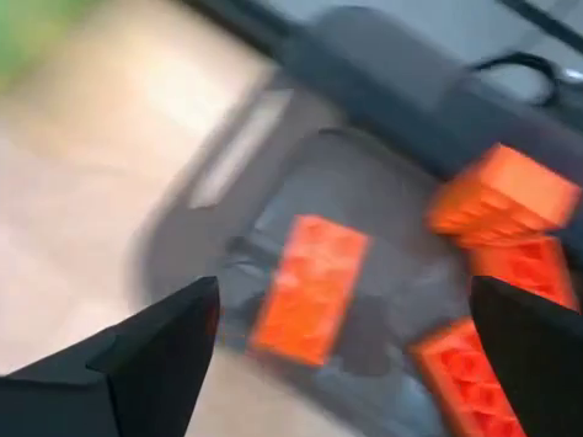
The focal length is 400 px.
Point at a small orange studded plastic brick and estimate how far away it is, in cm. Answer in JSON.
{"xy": [299, 321], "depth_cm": 13.7}
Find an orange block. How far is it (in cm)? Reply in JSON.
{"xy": [507, 198], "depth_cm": 15.3}
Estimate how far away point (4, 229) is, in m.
0.199
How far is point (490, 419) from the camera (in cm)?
16.4
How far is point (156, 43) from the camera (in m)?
0.227
